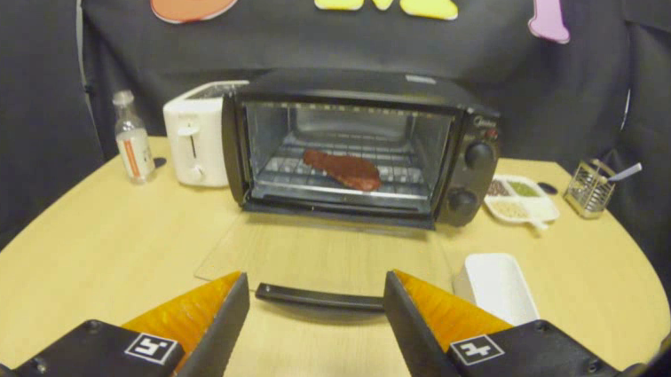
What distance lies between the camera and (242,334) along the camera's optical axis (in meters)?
0.231

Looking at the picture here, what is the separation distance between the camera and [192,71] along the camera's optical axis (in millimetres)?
576

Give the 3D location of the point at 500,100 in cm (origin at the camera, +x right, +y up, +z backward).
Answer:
(43.4, 25.0, -62.1)

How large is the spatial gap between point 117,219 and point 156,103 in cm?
42.7

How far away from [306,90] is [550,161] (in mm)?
824

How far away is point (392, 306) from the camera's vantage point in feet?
0.421

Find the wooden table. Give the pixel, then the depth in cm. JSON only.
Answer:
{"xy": [100, 258], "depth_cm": 27.2}

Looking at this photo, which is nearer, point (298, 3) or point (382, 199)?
point (382, 199)

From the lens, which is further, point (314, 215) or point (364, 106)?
point (314, 215)

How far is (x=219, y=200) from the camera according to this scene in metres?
0.441

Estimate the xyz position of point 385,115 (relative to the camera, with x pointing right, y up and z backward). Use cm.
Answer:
(9.7, 15.7, -52.4)

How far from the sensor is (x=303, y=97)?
0.986ft

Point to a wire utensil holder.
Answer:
(588, 186)

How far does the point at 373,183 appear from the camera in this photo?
1.258 feet

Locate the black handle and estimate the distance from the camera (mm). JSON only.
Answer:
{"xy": [318, 298], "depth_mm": 241}

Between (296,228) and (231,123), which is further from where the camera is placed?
(296,228)

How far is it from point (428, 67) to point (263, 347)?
0.672 m

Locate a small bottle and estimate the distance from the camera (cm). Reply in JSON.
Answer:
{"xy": [133, 138], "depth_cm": 39.0}

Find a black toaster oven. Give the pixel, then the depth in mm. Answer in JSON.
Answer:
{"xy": [474, 147], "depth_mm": 306}

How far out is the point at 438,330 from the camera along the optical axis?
0.296 ft

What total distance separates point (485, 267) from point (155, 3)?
913 millimetres

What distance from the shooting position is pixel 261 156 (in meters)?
0.406

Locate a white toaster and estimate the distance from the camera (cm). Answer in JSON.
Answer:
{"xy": [196, 143], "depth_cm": 39.7}
